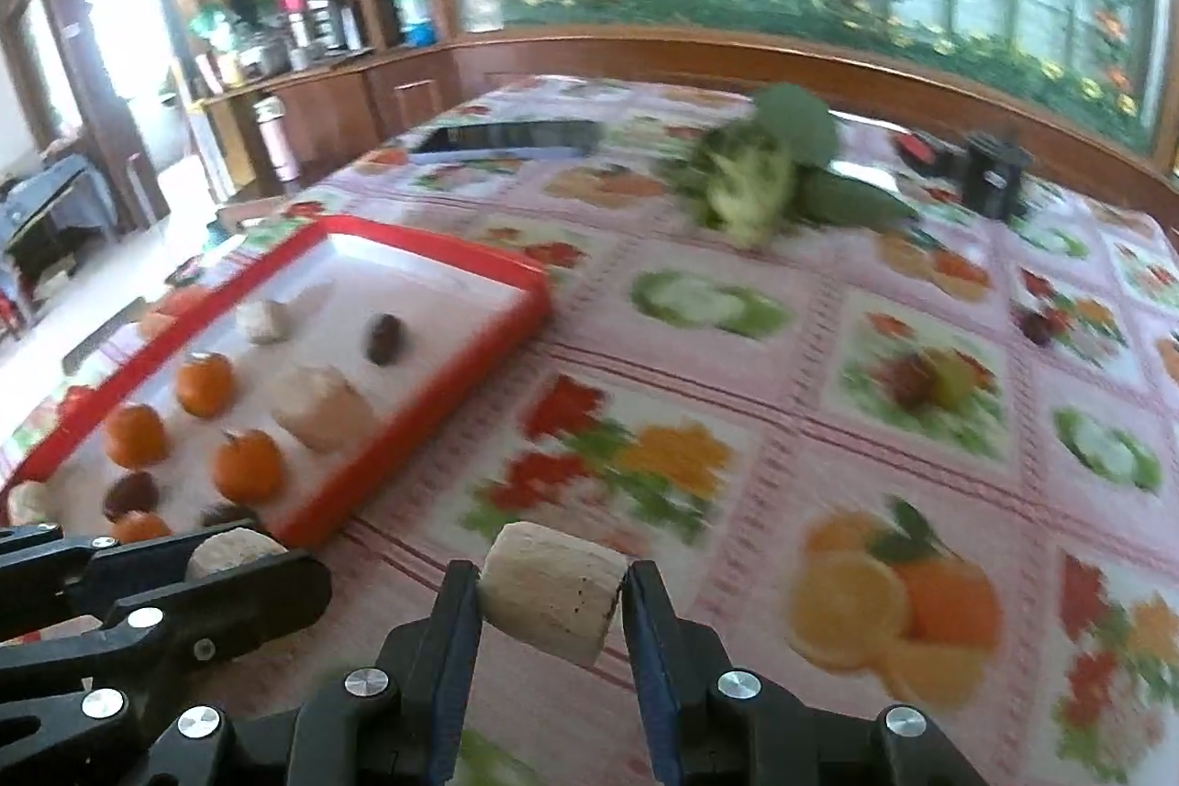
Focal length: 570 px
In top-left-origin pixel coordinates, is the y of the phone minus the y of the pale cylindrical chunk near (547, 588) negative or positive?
Negative
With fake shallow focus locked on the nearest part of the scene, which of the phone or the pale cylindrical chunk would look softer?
The phone
